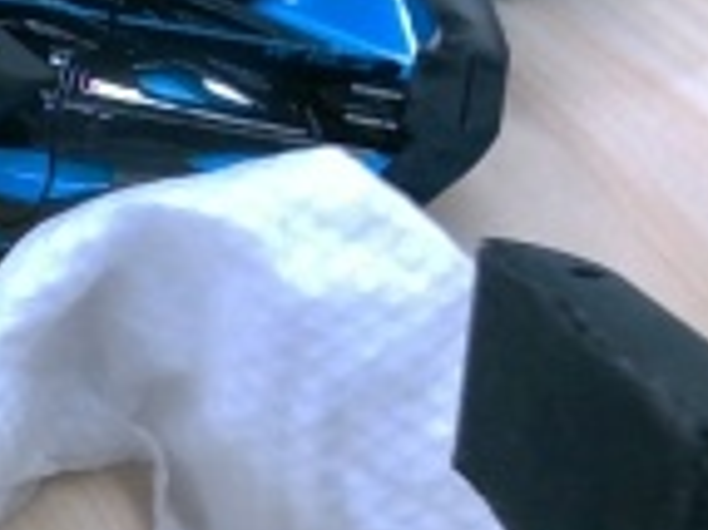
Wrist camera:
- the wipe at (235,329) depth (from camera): 126mm
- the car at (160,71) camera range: 169mm
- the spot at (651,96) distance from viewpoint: 219mm
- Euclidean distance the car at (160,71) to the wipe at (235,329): 59mm
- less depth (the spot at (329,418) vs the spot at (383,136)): The spot at (329,418)
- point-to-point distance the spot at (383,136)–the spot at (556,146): 51mm
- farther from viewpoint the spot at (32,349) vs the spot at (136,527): The spot at (136,527)
